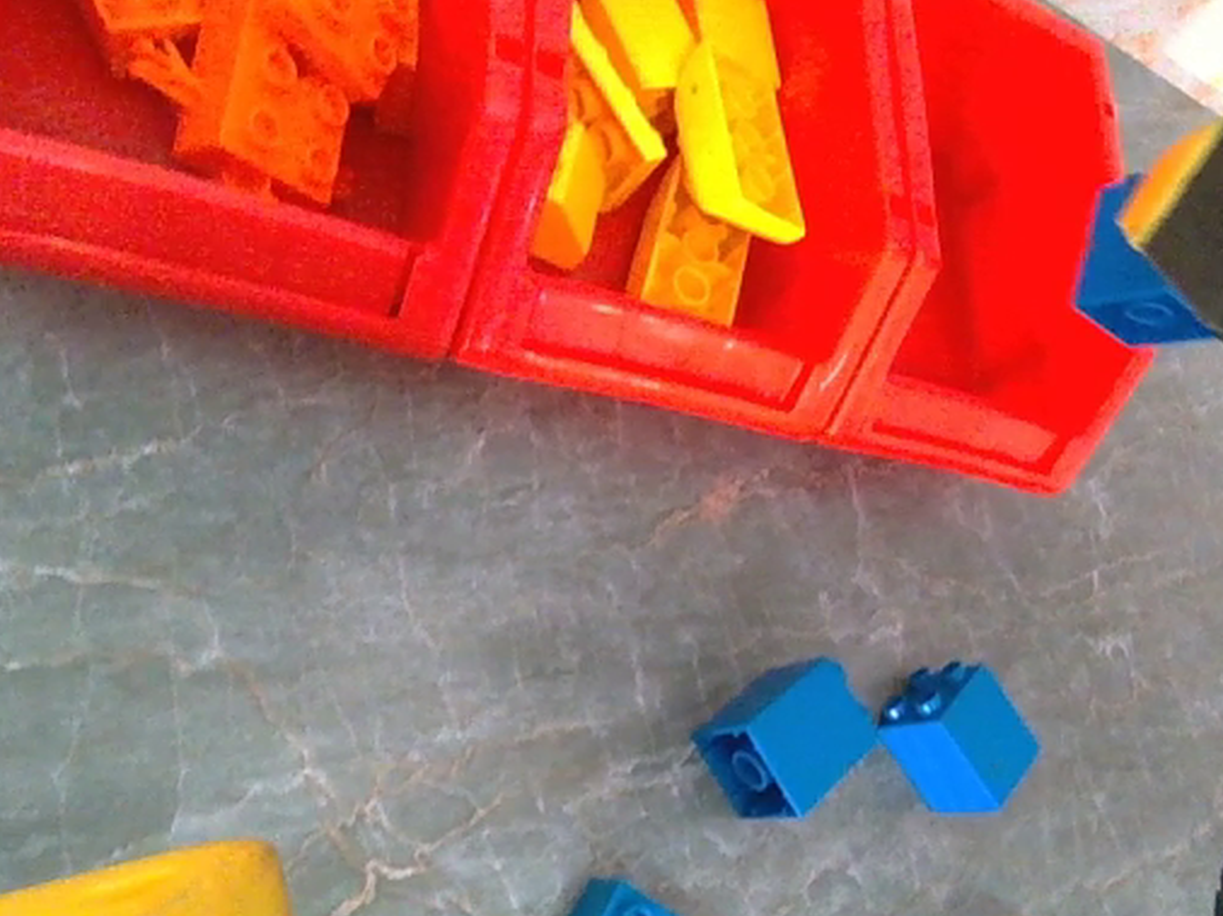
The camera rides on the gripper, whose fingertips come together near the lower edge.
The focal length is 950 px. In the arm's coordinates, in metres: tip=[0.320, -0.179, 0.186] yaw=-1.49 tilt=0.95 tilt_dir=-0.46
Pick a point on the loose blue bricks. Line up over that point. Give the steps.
Loose blue bricks: at (784, 735)
Where the gripper would land: (338, 869)
Error right in the image ≈ 0.110 m
Error up in the image ≈ 0.035 m
Image right, in the arm's axes = (cos(yaw), sin(yaw)) = (cos(-1.49), sin(-1.49)) = (0.081, -0.997)
Image up, in the arm's axes = (-sin(yaw), cos(yaw)) = (0.997, 0.081)
Move = error right · image right + error up · image up = 0.110 · (0.081, -0.997) + 0.035 · (0.997, 0.081) = (0.044, -0.107) m
Goal = tip + move = (0.320, -0.179) + (0.044, -0.107) = (0.364, -0.286) m
Distance to move = √(0.044² + (-0.107)²) = 0.116 m
Lined up before moving (within 0.02 m)? 0.116 ≥ 0.02, so no
